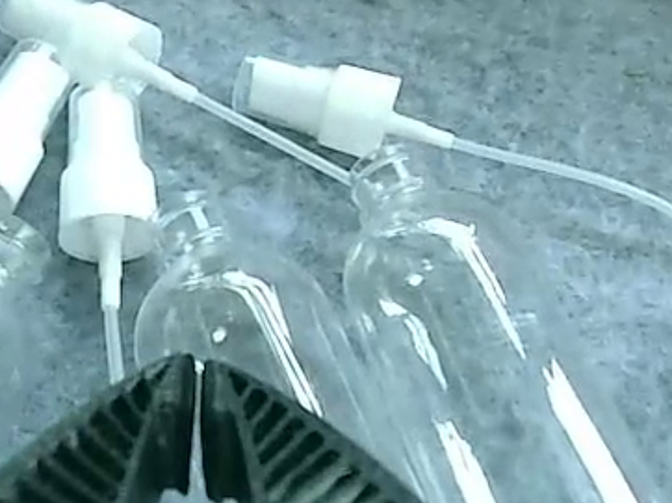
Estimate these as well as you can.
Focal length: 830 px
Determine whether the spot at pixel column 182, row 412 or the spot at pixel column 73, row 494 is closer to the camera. The spot at pixel column 73, row 494
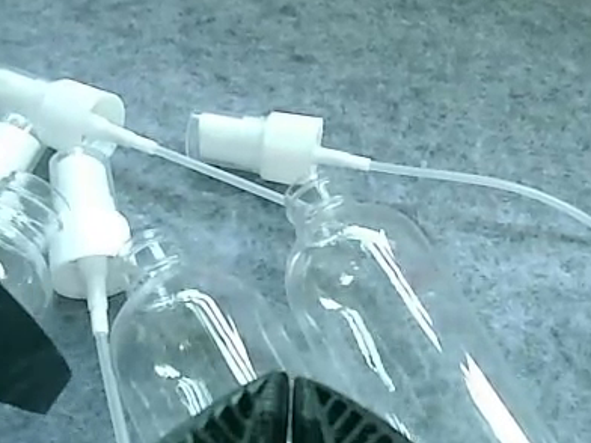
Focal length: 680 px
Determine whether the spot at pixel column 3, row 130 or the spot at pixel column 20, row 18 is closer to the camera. The spot at pixel column 3, row 130
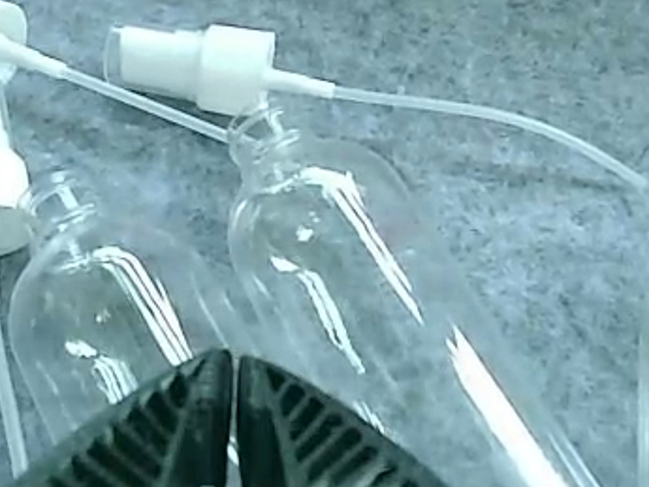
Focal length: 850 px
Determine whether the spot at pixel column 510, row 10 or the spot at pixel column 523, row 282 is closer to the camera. The spot at pixel column 523, row 282
